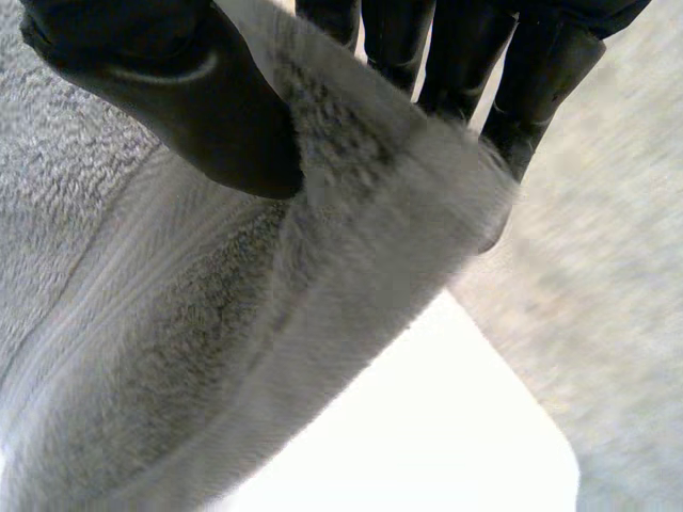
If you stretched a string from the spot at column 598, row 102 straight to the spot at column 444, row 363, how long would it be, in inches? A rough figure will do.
Around 17 in
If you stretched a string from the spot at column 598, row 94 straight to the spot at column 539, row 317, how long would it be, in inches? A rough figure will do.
Around 14 in
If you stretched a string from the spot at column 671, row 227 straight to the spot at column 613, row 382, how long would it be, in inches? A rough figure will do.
Around 10 in
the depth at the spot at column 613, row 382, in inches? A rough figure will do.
Around 25 in
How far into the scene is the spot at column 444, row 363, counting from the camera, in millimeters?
Around 623 mm
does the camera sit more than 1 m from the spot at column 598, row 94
Nope
